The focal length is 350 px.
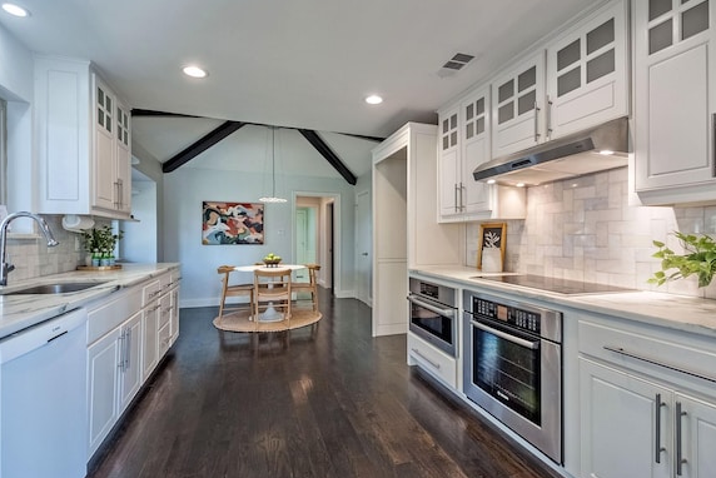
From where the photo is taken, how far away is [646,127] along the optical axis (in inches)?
60.9

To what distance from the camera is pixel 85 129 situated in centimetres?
253

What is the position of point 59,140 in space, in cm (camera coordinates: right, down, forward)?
(-208, -69, 249)

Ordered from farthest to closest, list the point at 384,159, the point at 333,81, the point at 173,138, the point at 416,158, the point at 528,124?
the point at 173,138 → the point at 384,159 → the point at 416,158 → the point at 333,81 → the point at 528,124

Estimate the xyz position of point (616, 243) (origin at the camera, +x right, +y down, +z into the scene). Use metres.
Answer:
(1.51, 0.02, 1.98)

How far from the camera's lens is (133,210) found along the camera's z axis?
5.24 m

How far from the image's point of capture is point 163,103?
3.18 metres

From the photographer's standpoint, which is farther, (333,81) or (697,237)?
(333,81)

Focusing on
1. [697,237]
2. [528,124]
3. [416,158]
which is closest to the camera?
[697,237]

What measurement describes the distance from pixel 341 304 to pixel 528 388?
4.50 metres

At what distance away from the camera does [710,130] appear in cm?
133

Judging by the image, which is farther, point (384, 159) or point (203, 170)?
point (203, 170)

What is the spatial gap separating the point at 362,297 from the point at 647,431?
532 cm

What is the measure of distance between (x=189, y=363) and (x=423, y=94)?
127 inches

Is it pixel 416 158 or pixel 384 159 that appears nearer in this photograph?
pixel 416 158

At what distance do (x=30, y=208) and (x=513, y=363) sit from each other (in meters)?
3.23

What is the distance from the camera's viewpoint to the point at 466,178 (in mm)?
2853

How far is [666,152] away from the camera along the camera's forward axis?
1.47 metres

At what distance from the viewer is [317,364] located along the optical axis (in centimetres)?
325

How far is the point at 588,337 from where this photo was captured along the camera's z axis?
59.5 inches

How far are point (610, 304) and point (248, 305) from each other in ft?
18.3

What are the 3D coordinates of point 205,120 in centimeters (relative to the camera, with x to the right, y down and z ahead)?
(-206, -161, 480)

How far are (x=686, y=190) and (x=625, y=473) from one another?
1.19m
